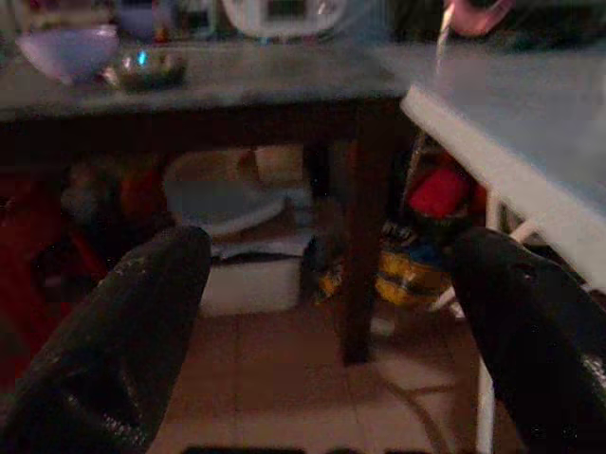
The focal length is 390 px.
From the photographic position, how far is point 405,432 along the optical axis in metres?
0.803

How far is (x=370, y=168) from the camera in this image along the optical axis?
1.975 ft

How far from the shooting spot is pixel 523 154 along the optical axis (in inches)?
13.38

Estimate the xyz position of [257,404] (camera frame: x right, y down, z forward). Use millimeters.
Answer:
(-102, 396, 863)

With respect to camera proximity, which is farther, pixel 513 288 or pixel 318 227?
pixel 318 227

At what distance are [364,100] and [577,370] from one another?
0.508 meters

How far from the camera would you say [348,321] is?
0.836 metres

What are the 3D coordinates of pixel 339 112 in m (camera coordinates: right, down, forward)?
(0.050, -0.158, 0.533)

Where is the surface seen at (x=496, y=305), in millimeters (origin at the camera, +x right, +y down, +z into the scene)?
(39, 16, 78)

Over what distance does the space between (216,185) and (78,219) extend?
405mm

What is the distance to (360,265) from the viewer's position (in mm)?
748

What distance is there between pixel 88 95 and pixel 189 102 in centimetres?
14.3

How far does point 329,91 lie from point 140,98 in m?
0.242

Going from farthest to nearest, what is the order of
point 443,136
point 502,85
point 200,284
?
point 502,85
point 443,136
point 200,284

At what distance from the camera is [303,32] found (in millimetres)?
789

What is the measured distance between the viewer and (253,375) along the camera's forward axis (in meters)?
0.912

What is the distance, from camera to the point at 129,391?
0.062 m

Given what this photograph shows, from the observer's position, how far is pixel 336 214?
1.007 metres

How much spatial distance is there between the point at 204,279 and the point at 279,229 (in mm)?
862

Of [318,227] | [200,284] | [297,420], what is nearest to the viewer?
[200,284]

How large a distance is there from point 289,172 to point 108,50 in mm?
584

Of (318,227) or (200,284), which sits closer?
(200,284)
